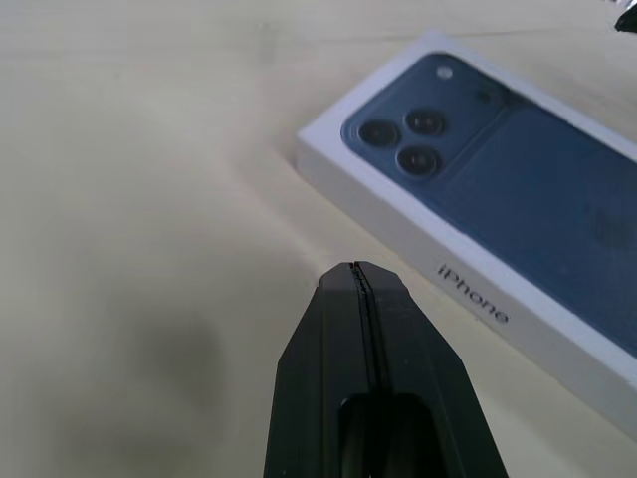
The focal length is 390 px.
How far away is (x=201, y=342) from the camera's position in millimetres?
112

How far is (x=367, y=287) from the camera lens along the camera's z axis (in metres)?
0.078

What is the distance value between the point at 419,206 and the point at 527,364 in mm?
65

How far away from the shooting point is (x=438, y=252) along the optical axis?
0.131 metres

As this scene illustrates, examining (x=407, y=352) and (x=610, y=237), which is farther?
(x=610, y=237)

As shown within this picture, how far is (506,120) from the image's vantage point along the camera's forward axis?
156 mm

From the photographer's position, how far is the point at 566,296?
4.70 inches

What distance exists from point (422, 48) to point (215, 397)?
0.540 feet

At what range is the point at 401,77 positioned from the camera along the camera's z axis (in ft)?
0.540

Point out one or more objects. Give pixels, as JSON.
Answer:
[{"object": "lid", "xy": [498, 220]}]

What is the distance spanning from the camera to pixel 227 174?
0.153 metres

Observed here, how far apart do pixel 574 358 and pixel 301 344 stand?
9.7 centimetres

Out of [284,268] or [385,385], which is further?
[284,268]

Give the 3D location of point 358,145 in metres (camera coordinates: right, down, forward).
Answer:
(0.015, -0.036, 0.146)

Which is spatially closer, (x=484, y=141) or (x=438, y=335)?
(x=438, y=335)

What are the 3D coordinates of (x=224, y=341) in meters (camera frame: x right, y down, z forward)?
(-0.027, 0.028, 0.114)

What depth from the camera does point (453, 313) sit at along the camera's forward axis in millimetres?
137

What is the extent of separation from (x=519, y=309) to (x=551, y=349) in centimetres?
1.7
